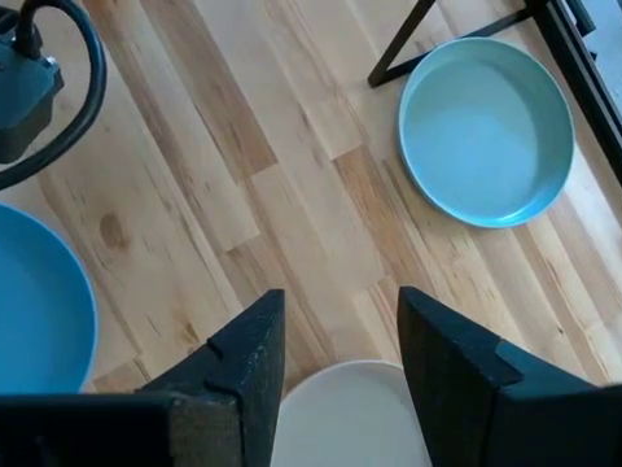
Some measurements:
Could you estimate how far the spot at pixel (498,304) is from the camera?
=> 411 mm
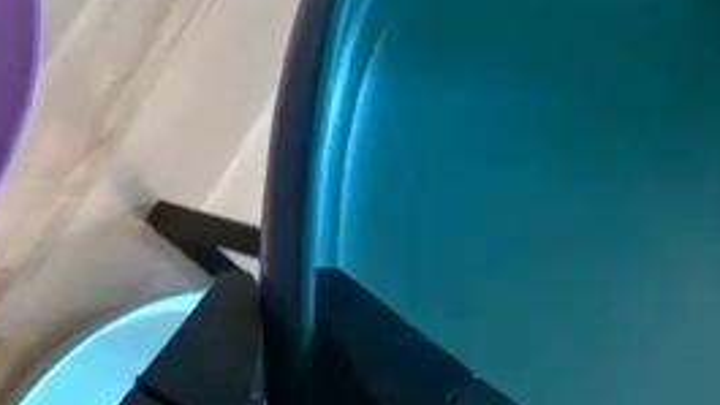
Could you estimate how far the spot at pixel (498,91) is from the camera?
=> 144 mm
